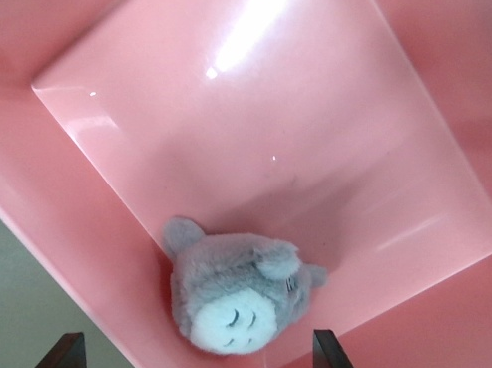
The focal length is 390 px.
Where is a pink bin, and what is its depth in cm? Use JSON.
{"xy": [340, 106], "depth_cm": 25.8}
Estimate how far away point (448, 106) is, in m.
0.238
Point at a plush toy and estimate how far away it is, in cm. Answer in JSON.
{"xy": [241, 285], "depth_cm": 22.3}
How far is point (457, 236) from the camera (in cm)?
27.8
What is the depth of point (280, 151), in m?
0.270
